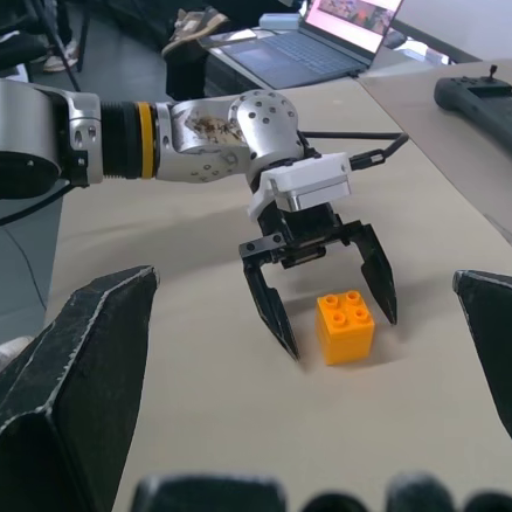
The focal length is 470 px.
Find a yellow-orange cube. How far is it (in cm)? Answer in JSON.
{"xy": [345, 325], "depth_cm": 29.7}
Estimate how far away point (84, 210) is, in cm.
43.8
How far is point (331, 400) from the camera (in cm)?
29.7
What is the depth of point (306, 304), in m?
0.356
